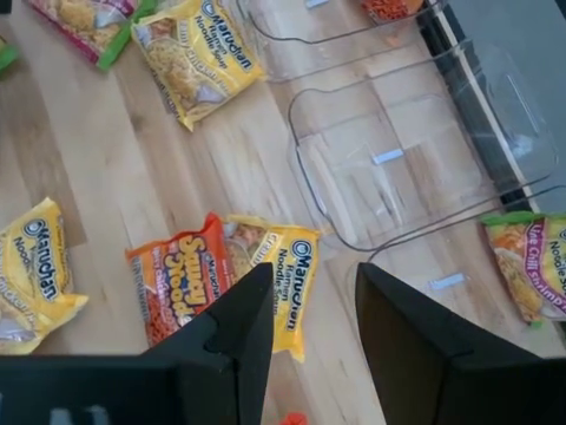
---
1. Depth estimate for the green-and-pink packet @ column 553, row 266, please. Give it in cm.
40.0 cm
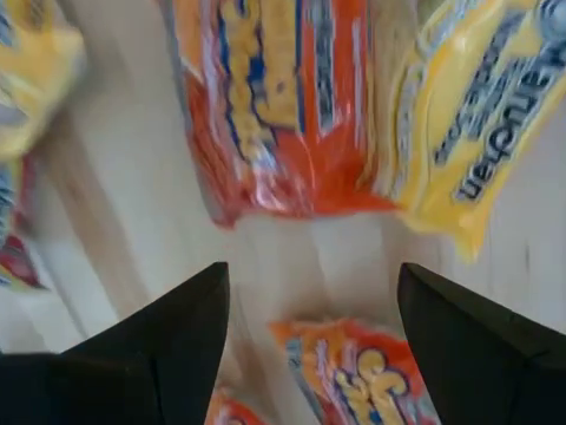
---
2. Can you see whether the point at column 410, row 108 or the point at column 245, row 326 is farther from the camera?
the point at column 245, row 326
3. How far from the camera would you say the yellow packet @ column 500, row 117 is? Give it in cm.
17.3 cm
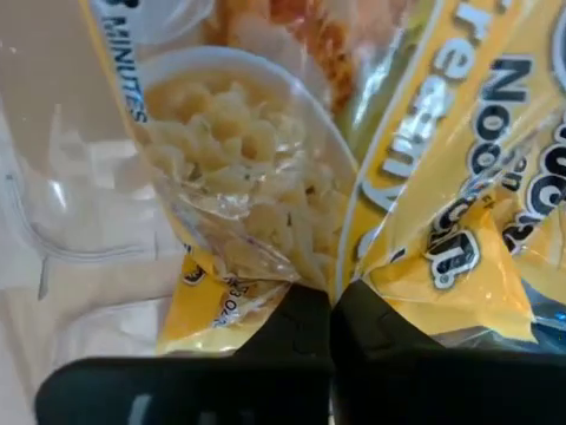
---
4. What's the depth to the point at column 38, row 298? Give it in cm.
15.0 cm
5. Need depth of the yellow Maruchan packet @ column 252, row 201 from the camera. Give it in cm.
9.5 cm
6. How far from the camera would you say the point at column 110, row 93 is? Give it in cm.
12.6 cm
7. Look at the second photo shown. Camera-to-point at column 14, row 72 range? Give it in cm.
18.5 cm
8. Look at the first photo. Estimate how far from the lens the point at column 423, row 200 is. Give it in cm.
48.2 cm
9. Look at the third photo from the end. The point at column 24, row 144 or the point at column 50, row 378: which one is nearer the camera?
the point at column 50, row 378
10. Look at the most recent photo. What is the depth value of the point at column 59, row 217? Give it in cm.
13.9 cm
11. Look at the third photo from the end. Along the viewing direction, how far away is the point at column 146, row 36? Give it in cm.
43.7 cm
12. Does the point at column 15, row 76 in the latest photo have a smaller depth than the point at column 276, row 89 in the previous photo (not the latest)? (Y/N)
Y
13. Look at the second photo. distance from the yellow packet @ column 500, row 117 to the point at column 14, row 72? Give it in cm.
23.3 cm
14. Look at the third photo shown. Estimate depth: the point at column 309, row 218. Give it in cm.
9.4 cm
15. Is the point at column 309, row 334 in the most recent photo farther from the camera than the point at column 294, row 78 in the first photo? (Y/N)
N
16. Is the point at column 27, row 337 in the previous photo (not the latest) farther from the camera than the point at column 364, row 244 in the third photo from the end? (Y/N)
N
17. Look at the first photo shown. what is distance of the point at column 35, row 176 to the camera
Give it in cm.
43.1 cm
